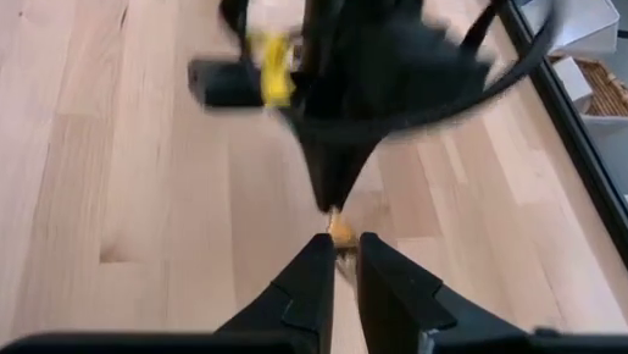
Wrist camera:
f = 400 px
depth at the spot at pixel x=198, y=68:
18.5 centimeters
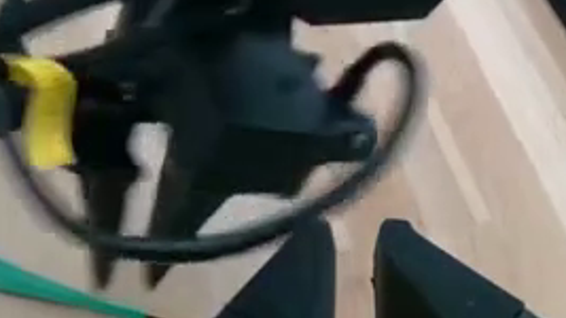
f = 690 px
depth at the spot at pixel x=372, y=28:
48.8 centimeters
